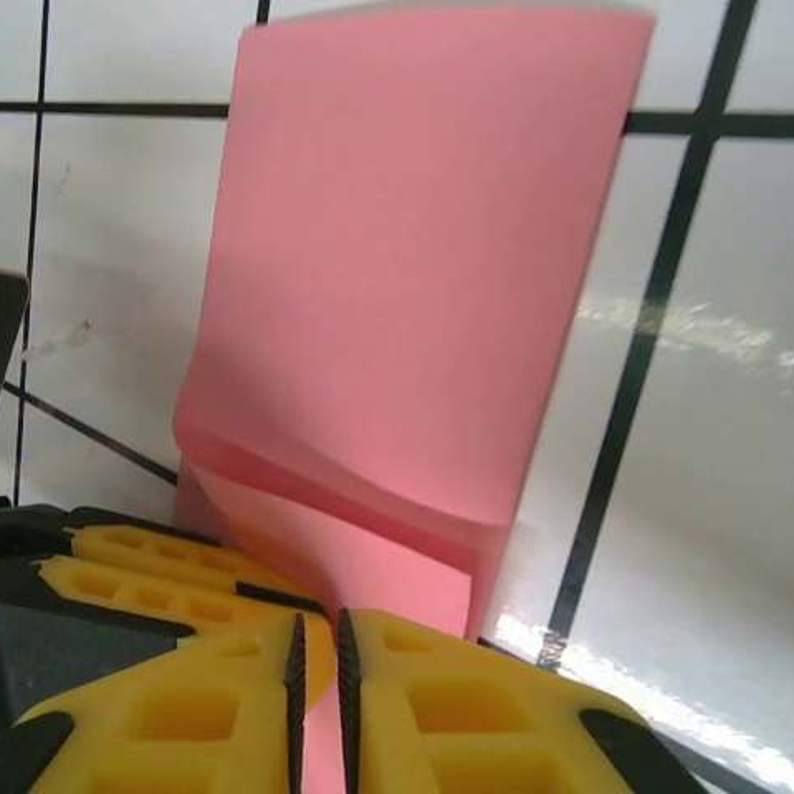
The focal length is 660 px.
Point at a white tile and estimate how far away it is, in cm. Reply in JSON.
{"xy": [708, 624], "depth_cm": 10.5}
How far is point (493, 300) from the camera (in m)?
0.123
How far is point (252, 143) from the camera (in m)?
0.158
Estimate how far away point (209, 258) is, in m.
0.172
